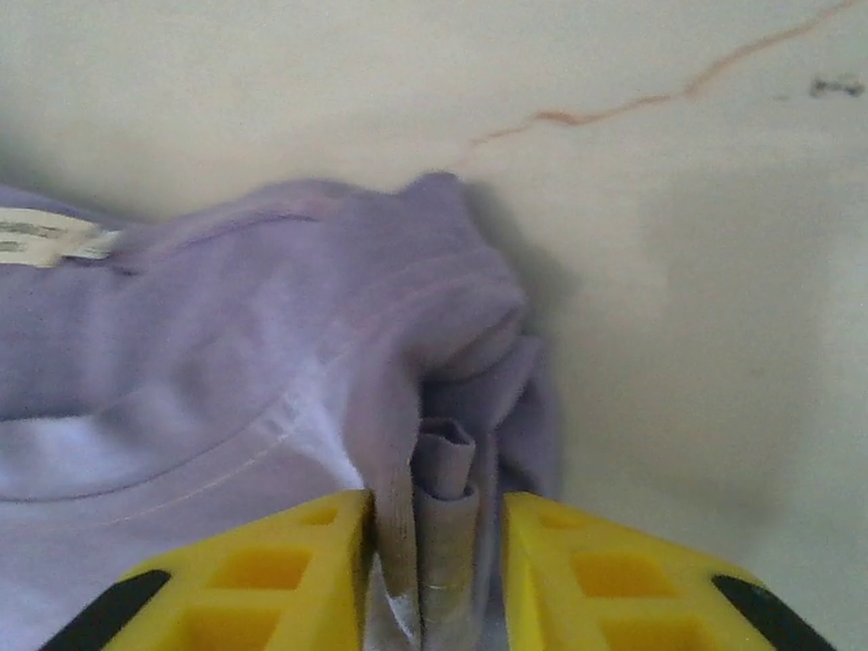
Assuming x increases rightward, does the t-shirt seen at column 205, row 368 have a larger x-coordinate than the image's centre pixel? No
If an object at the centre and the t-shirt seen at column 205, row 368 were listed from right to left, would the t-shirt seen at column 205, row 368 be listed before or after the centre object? After
